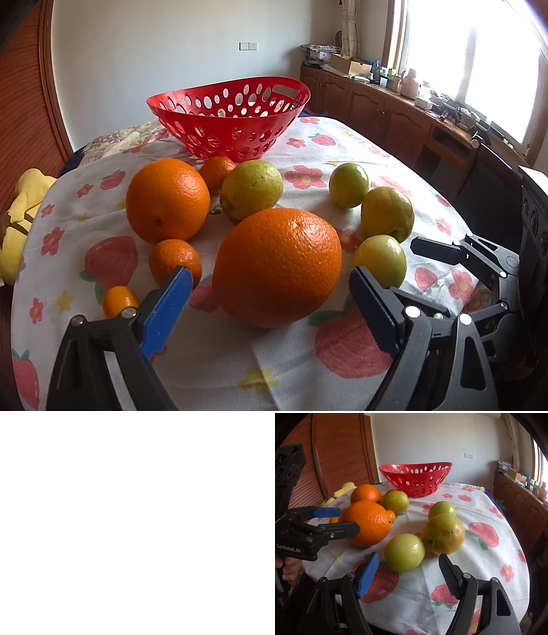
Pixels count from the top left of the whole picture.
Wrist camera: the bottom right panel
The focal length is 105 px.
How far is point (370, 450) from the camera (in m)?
1.673
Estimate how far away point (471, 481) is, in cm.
165.9
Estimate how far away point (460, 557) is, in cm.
14.1
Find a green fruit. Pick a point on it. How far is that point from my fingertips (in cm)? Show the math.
Where the fingertips would meet: at (409, 555), depth: about 12.9 cm
Green fruit: at (404, 553), depth: about 10.8 cm
Forward = object depth - fingertip depth = 10.8 - 12.9 = -2.1 cm
Right of the fingertips: about -0.5 cm
Down from the fingertips: about -0.8 cm
Straight-line distance = sqrt(forward^2 + right^2 + down^2) = sqrt((-2.1)^2 + (-0.5)^2 + (-0.8)^2) = 2.3 cm
